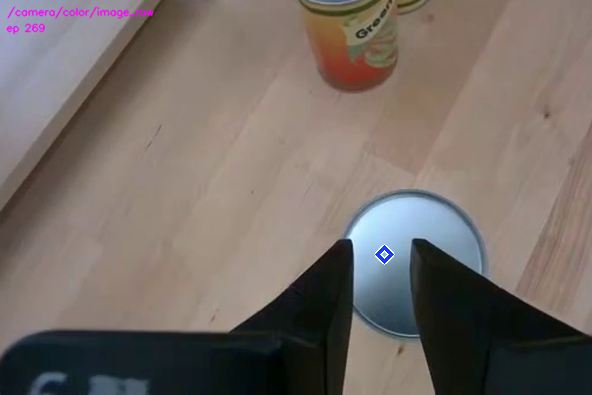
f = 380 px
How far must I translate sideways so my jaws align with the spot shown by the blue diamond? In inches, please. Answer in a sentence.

My estimate is 0.3 inches to the right.

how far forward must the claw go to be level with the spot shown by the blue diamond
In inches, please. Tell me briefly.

Roughly 2.2 inches.

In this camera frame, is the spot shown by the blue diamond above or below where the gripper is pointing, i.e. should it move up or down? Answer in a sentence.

Go down to aim at the spot shown by the blue diamond.

